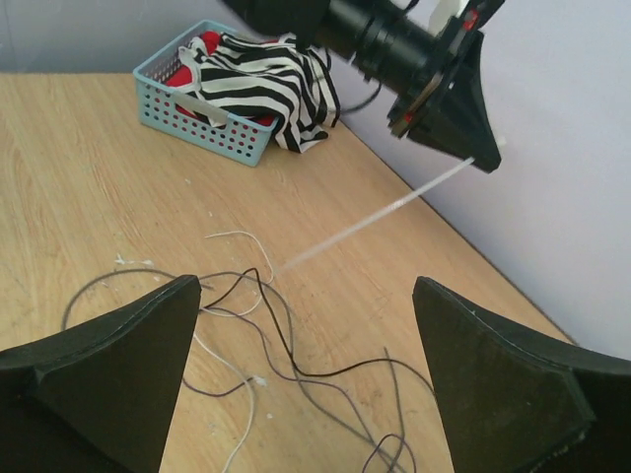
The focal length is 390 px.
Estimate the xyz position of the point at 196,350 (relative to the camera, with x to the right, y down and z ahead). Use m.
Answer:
(-0.122, 0.112, 0.389)

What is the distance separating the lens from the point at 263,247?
0.512 meters

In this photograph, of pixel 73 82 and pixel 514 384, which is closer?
pixel 514 384

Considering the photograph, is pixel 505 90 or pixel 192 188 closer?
pixel 192 188

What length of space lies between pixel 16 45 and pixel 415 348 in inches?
29.33

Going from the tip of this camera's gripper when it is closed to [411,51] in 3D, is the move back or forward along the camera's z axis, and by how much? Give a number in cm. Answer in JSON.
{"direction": "forward", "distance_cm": 16.8}

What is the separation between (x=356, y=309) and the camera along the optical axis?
1.621 ft

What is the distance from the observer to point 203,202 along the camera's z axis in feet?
1.734

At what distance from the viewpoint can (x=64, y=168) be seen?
0.486 m

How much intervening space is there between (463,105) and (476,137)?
0.029 m

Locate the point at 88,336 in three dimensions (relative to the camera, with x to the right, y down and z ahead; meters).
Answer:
(-0.052, 0.022, 0.087)

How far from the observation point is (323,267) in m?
0.525

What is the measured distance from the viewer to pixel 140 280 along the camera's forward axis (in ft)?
1.376

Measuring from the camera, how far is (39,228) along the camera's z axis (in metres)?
0.420

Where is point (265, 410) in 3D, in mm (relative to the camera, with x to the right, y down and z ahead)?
(-50, 166, 372)

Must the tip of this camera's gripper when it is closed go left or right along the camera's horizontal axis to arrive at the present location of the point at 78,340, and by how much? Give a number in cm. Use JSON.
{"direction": "left", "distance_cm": 4.7}

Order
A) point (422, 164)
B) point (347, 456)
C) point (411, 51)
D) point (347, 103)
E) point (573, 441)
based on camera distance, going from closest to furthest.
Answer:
point (573, 441), point (411, 51), point (347, 456), point (422, 164), point (347, 103)

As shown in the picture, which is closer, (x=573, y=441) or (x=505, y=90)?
(x=573, y=441)

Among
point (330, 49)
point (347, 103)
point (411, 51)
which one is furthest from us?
point (347, 103)

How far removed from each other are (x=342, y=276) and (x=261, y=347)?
15.8 cm

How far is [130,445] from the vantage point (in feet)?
0.314

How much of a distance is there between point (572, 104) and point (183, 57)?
23.83 inches

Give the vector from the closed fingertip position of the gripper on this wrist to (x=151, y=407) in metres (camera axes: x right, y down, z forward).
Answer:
(-0.040, 0.029, -0.042)

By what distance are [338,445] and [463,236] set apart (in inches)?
19.03

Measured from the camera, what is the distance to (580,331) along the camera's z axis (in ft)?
2.043

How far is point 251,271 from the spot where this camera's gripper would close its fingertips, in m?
0.339

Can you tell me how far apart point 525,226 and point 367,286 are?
31.3 centimetres
